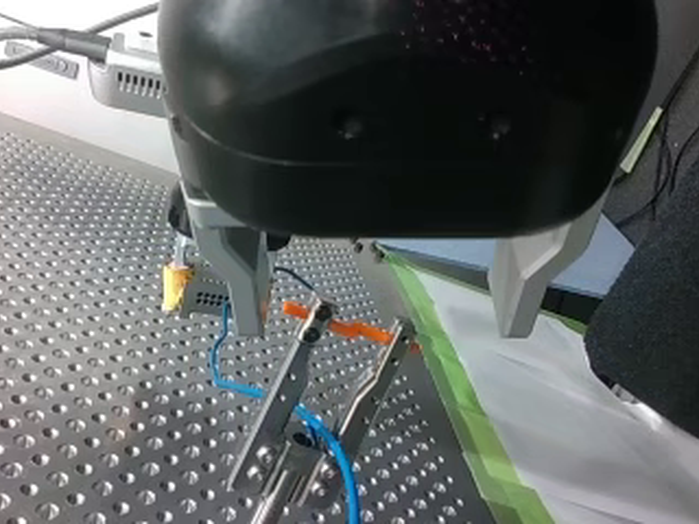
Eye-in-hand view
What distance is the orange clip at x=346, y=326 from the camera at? 177 mm
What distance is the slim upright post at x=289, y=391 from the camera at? 178 mm
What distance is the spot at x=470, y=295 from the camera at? 847 mm
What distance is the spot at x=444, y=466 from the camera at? 442 mm
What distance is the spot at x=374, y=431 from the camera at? 446 mm
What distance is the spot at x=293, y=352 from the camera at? 173 mm
